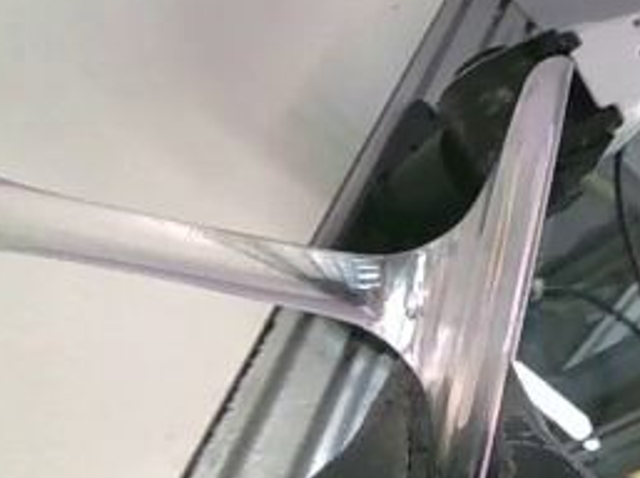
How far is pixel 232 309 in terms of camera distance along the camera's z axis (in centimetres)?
49.0

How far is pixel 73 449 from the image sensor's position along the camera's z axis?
40.9cm

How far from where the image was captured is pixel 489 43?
0.757m

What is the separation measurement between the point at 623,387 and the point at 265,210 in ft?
0.941

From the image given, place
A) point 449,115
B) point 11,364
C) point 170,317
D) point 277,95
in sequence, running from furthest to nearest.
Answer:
point 277,95 → point 449,115 → point 170,317 → point 11,364

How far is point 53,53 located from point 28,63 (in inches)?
0.64

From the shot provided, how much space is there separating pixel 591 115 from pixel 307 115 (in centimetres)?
18.7

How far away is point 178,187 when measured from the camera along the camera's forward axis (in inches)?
20.08

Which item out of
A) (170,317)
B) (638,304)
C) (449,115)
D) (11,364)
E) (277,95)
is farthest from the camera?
(638,304)

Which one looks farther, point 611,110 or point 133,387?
point 611,110

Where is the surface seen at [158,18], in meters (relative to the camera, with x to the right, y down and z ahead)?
(-0.087, -0.122, 0.560)

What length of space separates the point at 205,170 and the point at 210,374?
0.384 ft

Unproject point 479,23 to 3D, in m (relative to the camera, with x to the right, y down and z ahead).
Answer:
(0.127, -0.171, 0.764)

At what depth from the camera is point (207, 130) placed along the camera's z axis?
54.1cm

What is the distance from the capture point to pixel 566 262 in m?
0.677

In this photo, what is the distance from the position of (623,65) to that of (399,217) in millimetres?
153

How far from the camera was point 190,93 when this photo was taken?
54.7 cm

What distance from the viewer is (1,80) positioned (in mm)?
479

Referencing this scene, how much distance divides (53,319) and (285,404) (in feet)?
0.382

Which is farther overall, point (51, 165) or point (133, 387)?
point (51, 165)

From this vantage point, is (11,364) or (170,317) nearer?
(11,364)

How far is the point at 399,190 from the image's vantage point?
1.830 ft

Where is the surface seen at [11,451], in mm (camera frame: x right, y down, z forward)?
(-118, 83, 395)
